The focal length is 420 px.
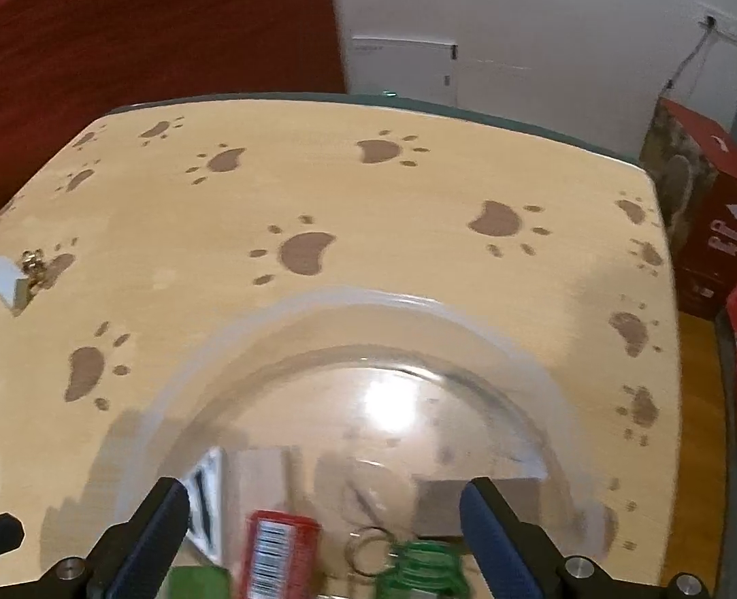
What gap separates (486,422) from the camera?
0.206m

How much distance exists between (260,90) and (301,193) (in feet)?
2.994

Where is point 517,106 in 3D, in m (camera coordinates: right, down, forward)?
(0.578, -0.758, 1.431)

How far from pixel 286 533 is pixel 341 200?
24.8cm

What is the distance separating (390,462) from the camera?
0.644 feet

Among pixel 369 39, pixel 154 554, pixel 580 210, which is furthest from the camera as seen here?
pixel 369 39

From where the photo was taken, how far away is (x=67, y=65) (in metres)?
0.473

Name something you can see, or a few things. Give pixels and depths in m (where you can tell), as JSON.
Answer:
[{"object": "red box", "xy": [727, 224]}, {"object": "white block", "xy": [9, 282], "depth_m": 0.281}, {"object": "red curtain", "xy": [19, 61]}, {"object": "clear plastic bowl", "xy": [529, 361]}, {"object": "paw-print table", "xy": [393, 218], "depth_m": 0.306}]

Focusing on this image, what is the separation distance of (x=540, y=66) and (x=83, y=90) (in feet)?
4.625

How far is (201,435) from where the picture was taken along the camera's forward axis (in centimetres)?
20.8

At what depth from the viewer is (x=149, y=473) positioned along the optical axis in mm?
190

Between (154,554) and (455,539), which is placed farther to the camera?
(455,539)

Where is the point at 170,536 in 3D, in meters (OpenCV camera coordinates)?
(-0.049, 0.058, 0.084)

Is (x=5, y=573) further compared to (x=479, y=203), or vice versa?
(x=479, y=203)

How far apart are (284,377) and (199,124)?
0.368 metres

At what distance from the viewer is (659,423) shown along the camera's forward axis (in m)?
0.198

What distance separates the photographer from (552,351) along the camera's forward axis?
23.1 cm

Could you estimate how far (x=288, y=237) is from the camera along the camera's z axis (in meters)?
0.300
